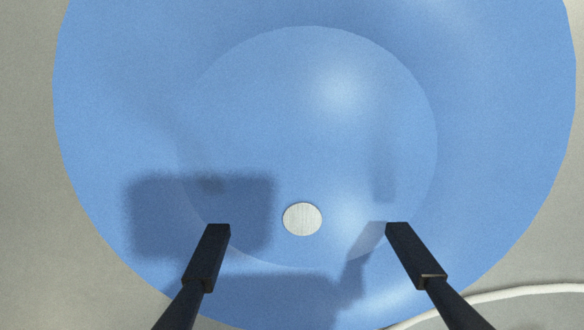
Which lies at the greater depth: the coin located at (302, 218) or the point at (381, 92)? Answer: the coin located at (302, 218)
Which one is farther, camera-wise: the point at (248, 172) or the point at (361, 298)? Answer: the point at (361, 298)
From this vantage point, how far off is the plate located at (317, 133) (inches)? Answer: 4.5 in
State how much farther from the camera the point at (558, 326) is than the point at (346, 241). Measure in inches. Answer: 1.1 in
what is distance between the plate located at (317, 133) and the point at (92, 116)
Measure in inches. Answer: 3.7 in
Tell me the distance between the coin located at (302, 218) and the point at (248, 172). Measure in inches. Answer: 1.4 in
